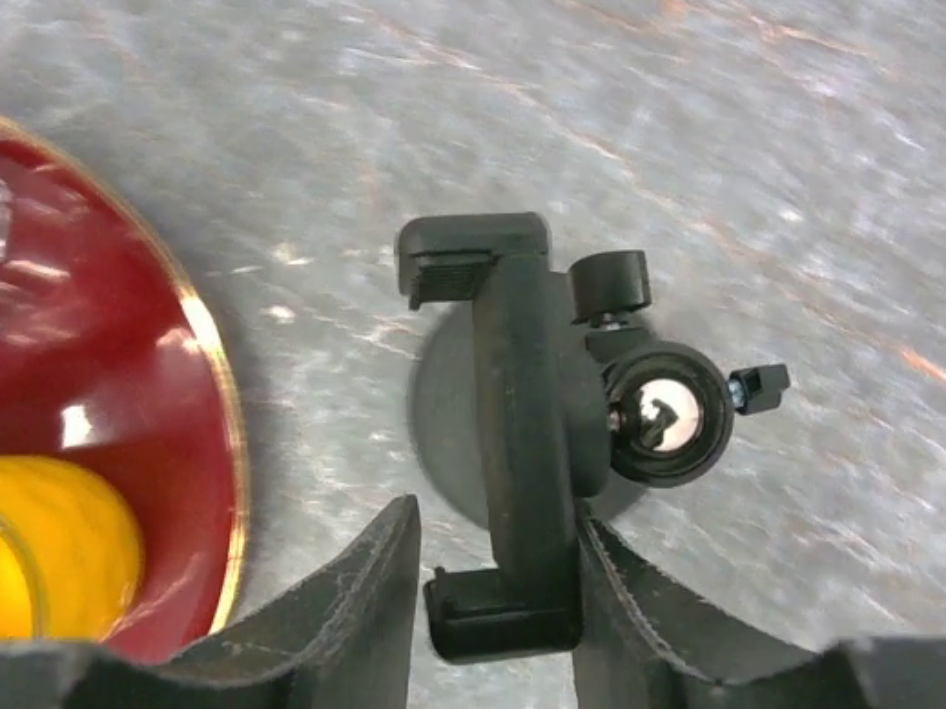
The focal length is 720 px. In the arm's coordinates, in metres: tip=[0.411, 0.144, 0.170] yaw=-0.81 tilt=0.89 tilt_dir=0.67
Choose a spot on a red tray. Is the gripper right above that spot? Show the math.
Red tray: at (79, 354)
Spot straight below the gripper: (490, 518)
Error right in the image ≈ -0.149 m
Error up in the image ≈ 0.051 m
Image right, in the arm's axes = (cos(yaw), sin(yaw)) = (cos(-0.81), sin(-0.81)) = (0.689, -0.724)
Image up, in the arm's axes = (-sin(yaw), cos(yaw)) = (0.724, 0.689)
Move = error right * image right + error up * image up = -0.149 * (0.689, -0.724) + 0.051 * (0.724, 0.689) = (-0.066, 0.143) m
Target = tip + move = (0.411, 0.144) + (-0.066, 0.143) = (0.345, 0.287) m
Length of the move = sqrt((-0.066)^2 + 0.143^2) = 0.157 m
Lined up (within 0.02 m)? 0.157 >= 0.02, so no
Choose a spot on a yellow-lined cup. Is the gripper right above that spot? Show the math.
Yellow-lined cup: at (31, 544)
Spot straight below the gripper: (490, 518)
Error right in the image ≈ -0.128 m
Error up in the image ≈ -0.014 m
Image right, in the arm's axes = (cos(yaw), sin(yaw)) = (cos(-0.81), sin(-0.81)) = (0.689, -0.724)
Image up, in the arm's axes = (-sin(yaw), cos(yaw)) = (0.724, 0.689)
Move = error right * image right + error up * image up = -0.128 * (0.689, -0.724) + (-0.014) * (0.724, 0.689) = (-0.098, 0.083) m
Target = tip + move = (0.411, 0.144) + (-0.098, 0.083) = (0.313, 0.227) m
Length of the move = sqrt((-0.098)^2 + 0.083^2) = 0.128 m
Lined up (within 0.02 m)? 0.128 >= 0.02, so no
